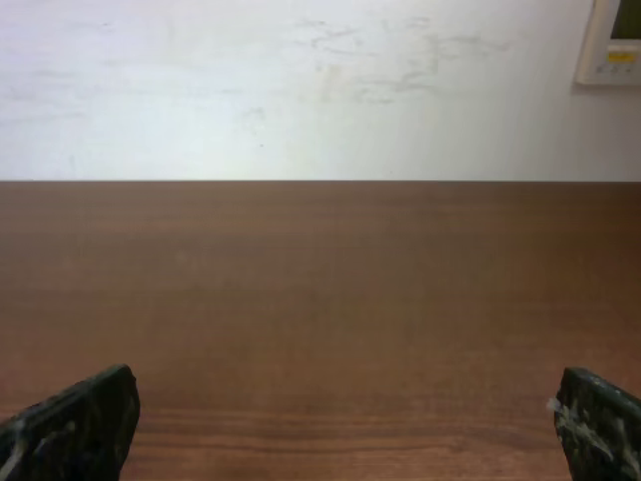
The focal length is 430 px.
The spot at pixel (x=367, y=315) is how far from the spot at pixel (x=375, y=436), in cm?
Roughly 11.6 cm

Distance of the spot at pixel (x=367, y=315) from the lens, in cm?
Roughly 37.2 cm

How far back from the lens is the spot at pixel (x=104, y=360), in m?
Roughly 0.337 m

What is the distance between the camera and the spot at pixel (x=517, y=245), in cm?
Roughly 46.4 cm

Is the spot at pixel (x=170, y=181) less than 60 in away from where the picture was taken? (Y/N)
Y

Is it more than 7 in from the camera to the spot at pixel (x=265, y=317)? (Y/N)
Y

